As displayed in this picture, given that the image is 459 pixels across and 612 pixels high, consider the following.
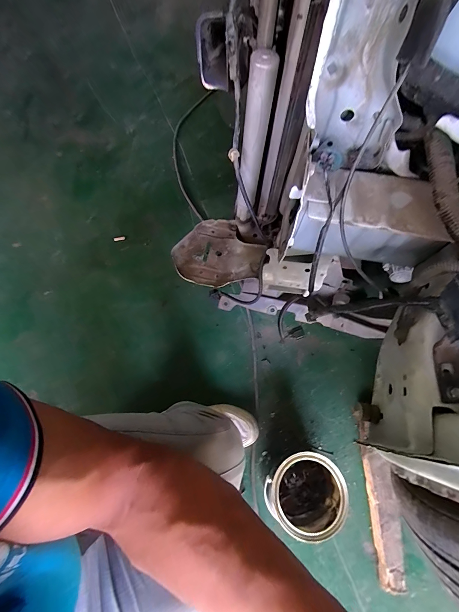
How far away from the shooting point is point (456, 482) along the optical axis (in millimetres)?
241

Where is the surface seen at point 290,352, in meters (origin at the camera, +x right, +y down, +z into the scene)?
(0.182, 0.140, 0.844)

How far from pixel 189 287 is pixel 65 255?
0.42m

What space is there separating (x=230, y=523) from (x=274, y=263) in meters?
0.43

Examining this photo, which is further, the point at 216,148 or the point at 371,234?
the point at 216,148

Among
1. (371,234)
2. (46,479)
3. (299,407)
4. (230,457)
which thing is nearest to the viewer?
(46,479)

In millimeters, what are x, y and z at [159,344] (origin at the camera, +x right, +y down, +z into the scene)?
(-206, 114, 828)

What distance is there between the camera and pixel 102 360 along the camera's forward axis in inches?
31.13

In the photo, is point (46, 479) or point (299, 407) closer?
point (46, 479)

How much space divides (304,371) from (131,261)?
63.6 centimetres

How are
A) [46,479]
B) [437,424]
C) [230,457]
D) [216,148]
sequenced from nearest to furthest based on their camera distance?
1. [46,479]
2. [437,424]
3. [230,457]
4. [216,148]

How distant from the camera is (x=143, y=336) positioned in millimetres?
828

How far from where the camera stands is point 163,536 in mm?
212

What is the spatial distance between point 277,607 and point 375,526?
2.323ft

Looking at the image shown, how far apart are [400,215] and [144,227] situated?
2.669 feet

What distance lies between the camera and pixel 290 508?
694mm

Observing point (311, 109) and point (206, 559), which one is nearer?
point (206, 559)

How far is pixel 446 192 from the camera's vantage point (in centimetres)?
28.7

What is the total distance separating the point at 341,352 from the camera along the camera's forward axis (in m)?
0.85

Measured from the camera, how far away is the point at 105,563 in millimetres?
443

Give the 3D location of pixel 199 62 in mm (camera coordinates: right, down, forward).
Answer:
(-48, -390, 449)

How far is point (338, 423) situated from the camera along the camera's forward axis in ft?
2.57

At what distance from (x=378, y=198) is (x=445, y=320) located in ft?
0.60
